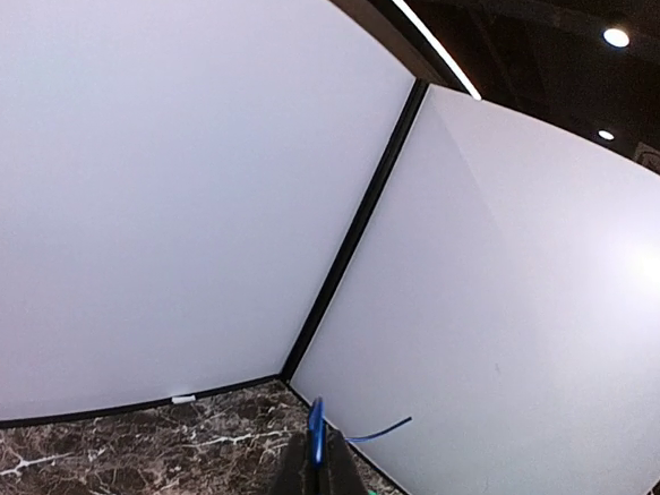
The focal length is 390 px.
Query: Could you estimate how far the spot at (155,93) is from the camera, in cm? Number only.
Result: 50.7
Query: Give the depth of the spot at (597,47) relative to the camera. Answer in cm. Number only.
Result: 223.8
Query: Is the spot at (102,56) more distant from the camera than 20 cm? (yes/no)
Result: Yes
Query: Using depth, how far is the spot at (375,443) from the spot at (28,475), in cm? Number only.
Result: 85.6
Query: Where along the depth axis is the spot at (28,475), counting from the camera, in cm? Number only.
Result: 45.0
Query: i need the depth for the spot at (596,230)
Answer in cm. Number only.
Result: 69.2
Query: Need depth of the spot at (166,273) from the camera. Answer in cm. Number only.
Result: 68.7
Query: How distant is the spot at (597,47) from the spot at (102,56), in cm? Number only.
Result: 326.3
